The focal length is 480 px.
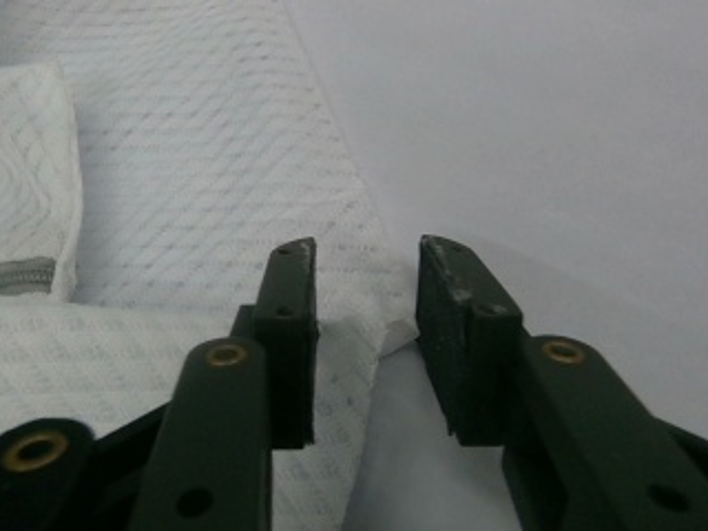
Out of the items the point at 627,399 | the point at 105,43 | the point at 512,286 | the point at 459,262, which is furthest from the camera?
the point at 105,43

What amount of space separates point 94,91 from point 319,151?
0.09 metres

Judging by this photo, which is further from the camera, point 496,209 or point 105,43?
point 105,43

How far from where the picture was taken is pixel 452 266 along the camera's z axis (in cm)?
9.0

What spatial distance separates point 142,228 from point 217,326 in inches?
2.16

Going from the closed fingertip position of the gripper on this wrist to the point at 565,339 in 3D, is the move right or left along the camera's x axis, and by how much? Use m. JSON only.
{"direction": "right", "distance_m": 0.027}

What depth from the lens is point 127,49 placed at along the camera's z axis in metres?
0.17

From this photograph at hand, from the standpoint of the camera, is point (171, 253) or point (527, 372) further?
point (171, 253)

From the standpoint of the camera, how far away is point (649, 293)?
108 millimetres

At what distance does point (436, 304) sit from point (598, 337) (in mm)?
42

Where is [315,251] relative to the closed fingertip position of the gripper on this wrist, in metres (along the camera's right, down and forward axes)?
(-0.015, -0.010, 0.000)

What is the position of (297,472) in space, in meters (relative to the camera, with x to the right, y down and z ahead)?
(-0.011, 0.039, 0.090)

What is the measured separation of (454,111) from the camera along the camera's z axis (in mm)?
137

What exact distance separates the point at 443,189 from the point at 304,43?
7.5 cm

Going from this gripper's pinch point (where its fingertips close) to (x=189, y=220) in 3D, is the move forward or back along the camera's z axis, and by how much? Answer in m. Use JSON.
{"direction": "forward", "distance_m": 0.025}

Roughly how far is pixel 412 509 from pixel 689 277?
0.259ft

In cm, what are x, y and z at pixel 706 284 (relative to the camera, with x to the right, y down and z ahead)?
(7.8, 0.4, 10.7)

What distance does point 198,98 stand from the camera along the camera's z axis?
15.7 centimetres

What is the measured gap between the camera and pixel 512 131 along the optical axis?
131mm

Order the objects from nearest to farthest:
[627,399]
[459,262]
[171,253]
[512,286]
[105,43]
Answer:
1. [627,399]
2. [459,262]
3. [512,286]
4. [171,253]
5. [105,43]

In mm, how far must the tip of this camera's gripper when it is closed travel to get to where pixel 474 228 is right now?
30

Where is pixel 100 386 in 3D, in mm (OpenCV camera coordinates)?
(-67, 32, 125)

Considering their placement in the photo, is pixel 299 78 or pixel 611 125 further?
pixel 299 78

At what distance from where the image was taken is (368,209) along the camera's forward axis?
0.13 meters

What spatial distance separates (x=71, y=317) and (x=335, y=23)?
124mm

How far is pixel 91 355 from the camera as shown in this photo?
130 millimetres

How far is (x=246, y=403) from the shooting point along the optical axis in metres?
0.06
